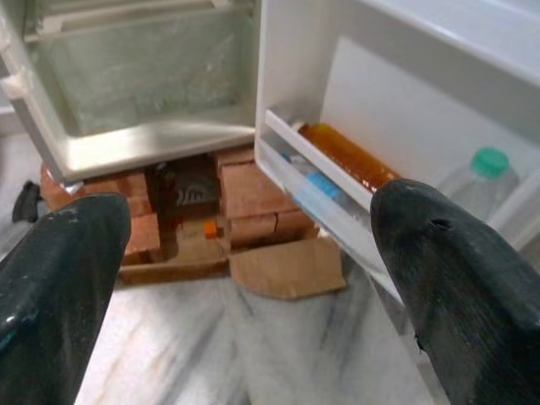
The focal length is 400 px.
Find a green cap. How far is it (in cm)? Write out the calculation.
Pixel: (480, 169)
Opposite edges: (483, 176), (496, 149)
Apparent span = √((496 - 483)² + (176 - 149)²) = 30 px
Physical span ≈ 2.9 cm
Distance from the camera = focal length · physical span / apparent span = 400 · 2.9 / 30 = 38.7 cm
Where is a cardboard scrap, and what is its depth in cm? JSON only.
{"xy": [285, 268], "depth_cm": 83.2}
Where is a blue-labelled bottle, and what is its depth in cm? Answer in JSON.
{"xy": [315, 186], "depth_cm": 55.8}
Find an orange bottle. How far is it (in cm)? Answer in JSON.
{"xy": [350, 157], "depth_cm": 57.7}
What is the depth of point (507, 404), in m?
0.061
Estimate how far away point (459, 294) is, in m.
0.067
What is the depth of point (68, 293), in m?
0.066
